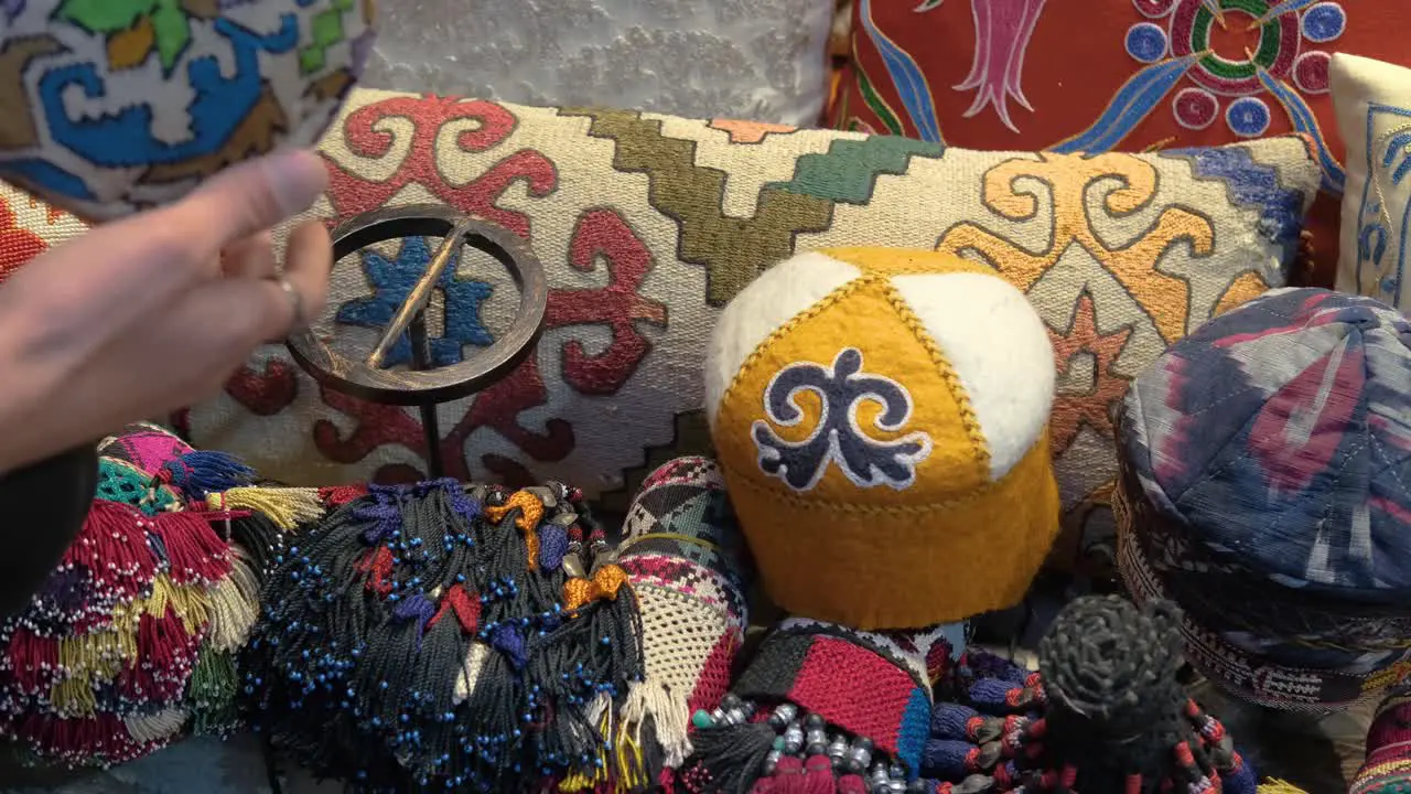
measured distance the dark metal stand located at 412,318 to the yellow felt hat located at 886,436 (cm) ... 25.2
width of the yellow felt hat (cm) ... 18.8
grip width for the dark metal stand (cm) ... 10.7
